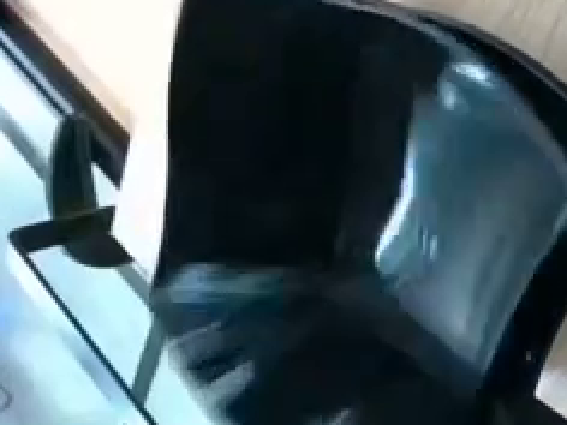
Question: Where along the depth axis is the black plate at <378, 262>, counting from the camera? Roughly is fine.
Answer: 6 inches

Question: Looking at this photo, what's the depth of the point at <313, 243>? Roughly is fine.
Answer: 6 inches

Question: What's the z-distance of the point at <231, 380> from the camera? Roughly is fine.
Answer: 6 inches

